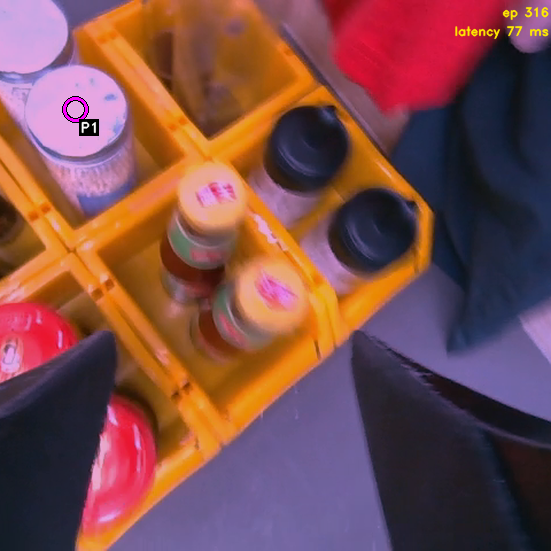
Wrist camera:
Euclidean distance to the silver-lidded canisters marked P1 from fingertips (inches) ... 7.1
